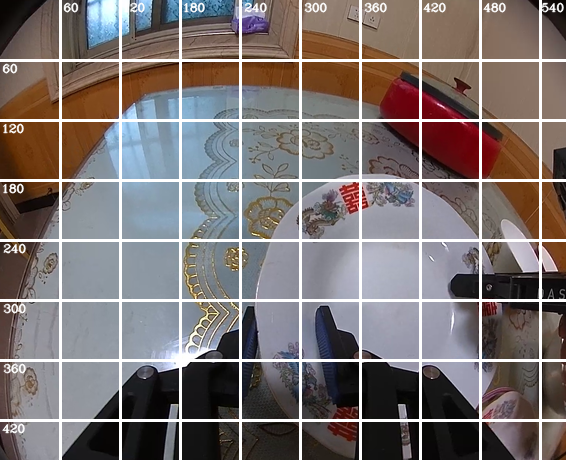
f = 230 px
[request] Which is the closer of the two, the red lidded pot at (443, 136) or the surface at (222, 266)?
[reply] the surface at (222, 266)
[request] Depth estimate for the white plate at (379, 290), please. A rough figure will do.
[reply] 0.15 m
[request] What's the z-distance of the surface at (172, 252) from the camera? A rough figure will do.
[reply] 0.18 m
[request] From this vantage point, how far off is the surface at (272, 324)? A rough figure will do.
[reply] 0.10 m
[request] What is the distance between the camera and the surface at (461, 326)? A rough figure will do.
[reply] 0.13 m
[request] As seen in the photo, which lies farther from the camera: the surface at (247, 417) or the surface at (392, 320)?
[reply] the surface at (392, 320)
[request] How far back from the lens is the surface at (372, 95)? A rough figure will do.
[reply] 1.08 m
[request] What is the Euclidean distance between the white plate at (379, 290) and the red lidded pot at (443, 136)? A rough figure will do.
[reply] 0.38 m
